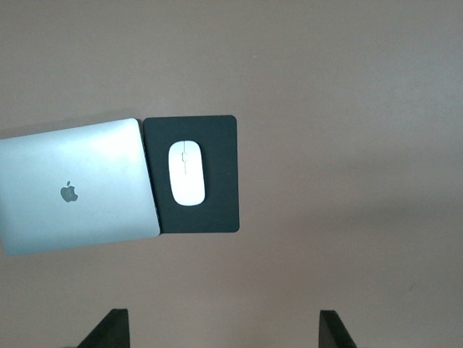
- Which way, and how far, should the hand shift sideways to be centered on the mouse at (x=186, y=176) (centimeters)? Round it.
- left: 9 centimeters
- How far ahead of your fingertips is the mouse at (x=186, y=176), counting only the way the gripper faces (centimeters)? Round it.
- 42 centimeters
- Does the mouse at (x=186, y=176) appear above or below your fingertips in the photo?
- above
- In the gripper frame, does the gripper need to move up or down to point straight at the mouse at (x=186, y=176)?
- up
